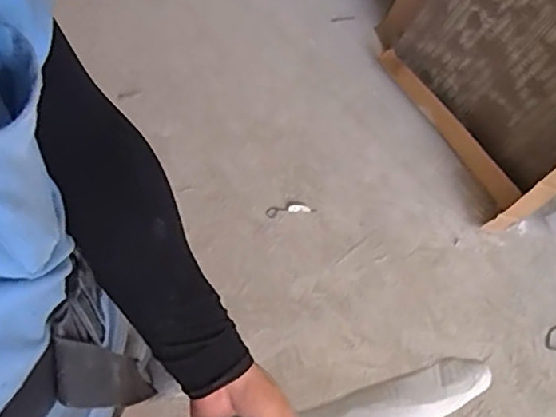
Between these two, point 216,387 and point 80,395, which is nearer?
point 80,395

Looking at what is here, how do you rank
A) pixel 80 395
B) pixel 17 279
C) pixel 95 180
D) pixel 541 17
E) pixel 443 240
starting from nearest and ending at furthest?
1. pixel 17 279
2. pixel 80 395
3. pixel 95 180
4. pixel 541 17
5. pixel 443 240

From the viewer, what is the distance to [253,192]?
5.145 feet

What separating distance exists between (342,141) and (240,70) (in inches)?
15.19

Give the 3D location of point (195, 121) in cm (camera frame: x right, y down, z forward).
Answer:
(-23.7, -25.1, 170.5)

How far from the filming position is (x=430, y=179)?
160.0 centimetres

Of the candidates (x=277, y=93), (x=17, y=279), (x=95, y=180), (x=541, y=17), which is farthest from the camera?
(x=277, y=93)

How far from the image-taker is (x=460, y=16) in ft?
5.115

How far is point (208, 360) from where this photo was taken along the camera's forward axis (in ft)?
1.672

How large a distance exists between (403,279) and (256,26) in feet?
2.949

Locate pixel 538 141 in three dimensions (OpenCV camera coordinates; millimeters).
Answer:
(632, -162, 1444)

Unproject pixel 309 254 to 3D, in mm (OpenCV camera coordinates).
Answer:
(81, 118, 1527)

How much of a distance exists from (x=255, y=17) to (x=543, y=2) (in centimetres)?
84.2

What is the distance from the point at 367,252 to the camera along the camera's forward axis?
1.526 meters

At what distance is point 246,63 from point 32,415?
149.5cm

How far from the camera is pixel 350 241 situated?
5.026ft

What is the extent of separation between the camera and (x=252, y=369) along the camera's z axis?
0.518 meters

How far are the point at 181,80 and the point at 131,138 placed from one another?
140.1 cm

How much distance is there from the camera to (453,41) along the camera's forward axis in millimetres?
1581

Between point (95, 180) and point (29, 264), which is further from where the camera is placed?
point (95, 180)

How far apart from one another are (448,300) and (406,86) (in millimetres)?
601

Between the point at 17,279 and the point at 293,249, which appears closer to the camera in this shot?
the point at 17,279

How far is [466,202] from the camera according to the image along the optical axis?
158.3 cm
